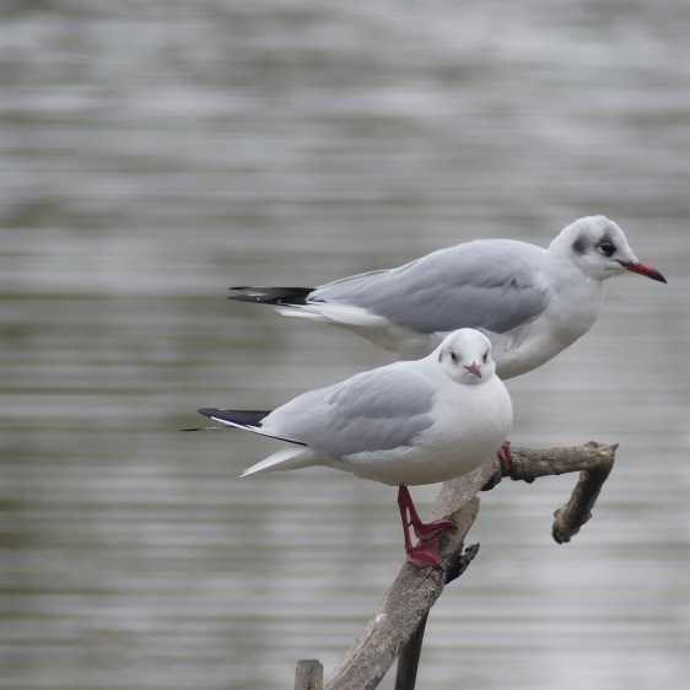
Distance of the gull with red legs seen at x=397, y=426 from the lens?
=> 1.35 m
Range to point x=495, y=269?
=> 1.54 m
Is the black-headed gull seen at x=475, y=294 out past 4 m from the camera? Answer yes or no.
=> No
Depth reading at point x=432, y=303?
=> 1.53 m
